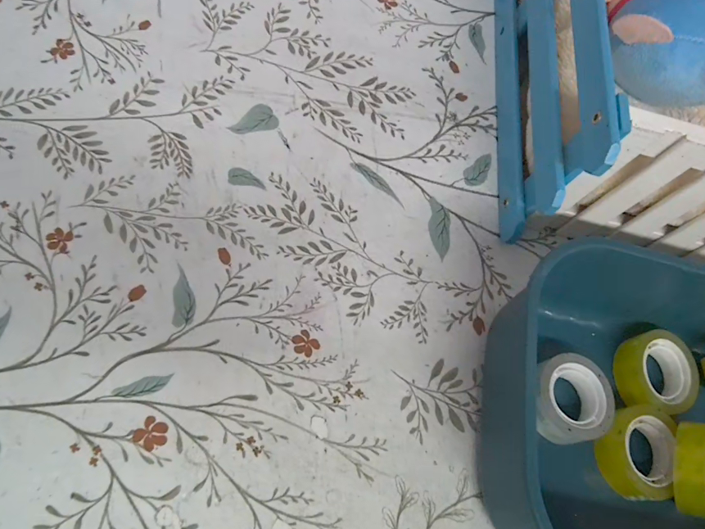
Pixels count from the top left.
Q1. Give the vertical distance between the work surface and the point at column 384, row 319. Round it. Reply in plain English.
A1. It's 0 in up.

